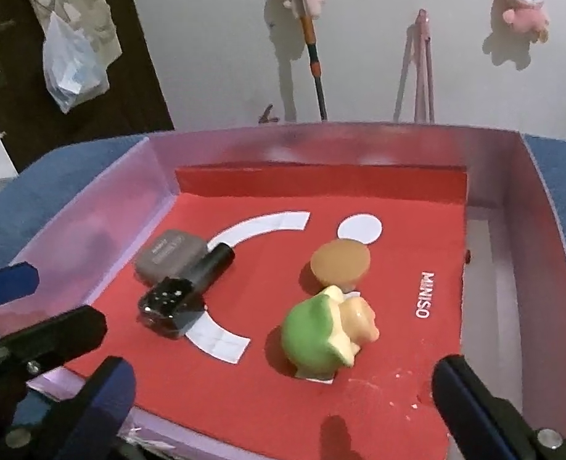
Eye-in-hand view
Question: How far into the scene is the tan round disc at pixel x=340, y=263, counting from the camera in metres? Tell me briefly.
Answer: About 0.229 m from the camera.

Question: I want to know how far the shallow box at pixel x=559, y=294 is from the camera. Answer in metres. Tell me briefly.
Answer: About 0.130 m.

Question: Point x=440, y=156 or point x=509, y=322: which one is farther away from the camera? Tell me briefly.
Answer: It's point x=440, y=156.

